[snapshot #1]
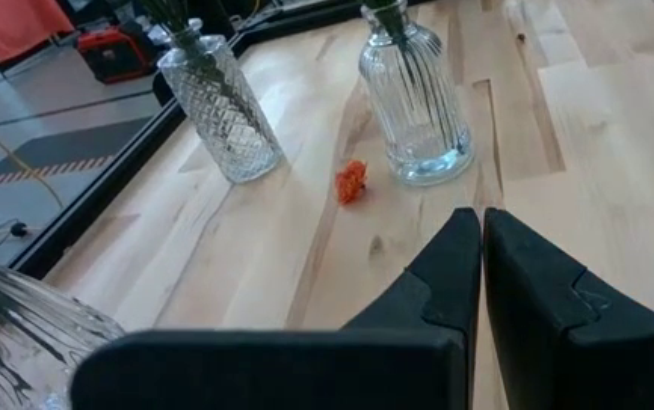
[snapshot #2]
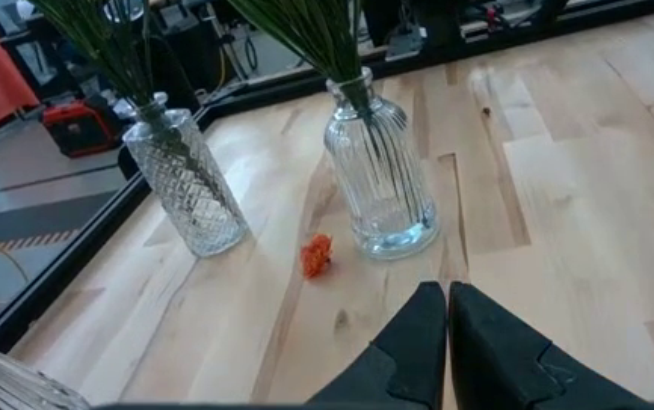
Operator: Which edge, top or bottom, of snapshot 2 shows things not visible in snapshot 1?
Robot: top
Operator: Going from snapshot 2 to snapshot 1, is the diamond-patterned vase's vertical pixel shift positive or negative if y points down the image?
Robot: negative
